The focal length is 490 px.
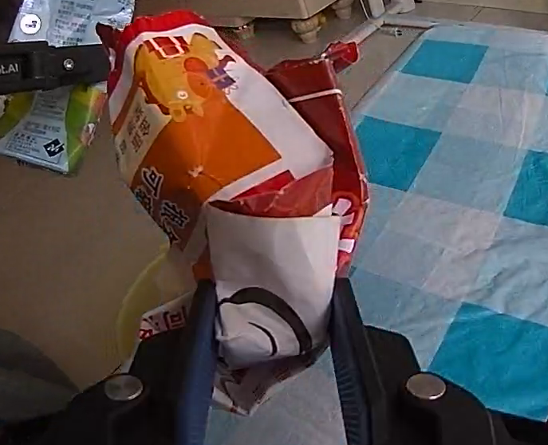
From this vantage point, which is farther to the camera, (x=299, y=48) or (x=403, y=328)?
(x=299, y=48)

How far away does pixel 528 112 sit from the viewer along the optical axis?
0.905 ft

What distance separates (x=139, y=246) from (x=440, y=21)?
1.04 meters

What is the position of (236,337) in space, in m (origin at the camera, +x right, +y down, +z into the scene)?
(-0.009, 0.027, 0.114)

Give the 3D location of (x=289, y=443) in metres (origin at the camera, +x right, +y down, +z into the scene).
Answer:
(0.006, 0.088, 0.182)

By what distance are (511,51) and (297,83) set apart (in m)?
0.27

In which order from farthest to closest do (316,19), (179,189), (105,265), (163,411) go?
(316,19)
(105,265)
(179,189)
(163,411)

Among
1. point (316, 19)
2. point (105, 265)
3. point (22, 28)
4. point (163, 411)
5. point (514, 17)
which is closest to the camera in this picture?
point (163, 411)

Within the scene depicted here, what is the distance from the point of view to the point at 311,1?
1.35m

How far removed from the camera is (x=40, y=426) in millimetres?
75

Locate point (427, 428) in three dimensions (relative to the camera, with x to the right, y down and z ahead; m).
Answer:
(0.025, 0.034, 0.073)

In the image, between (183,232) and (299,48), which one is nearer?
(183,232)

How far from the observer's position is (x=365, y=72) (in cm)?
122.9

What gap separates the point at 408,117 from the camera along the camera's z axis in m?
0.31

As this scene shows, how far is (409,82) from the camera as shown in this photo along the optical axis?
1.098ft

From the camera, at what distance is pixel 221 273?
0.12 meters

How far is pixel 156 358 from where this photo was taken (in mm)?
93

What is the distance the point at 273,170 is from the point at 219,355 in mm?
48

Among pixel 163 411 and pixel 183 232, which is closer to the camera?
pixel 163 411

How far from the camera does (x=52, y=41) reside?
8.30 inches

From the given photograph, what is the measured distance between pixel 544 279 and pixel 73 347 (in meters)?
0.83

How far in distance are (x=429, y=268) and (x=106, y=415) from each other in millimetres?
181
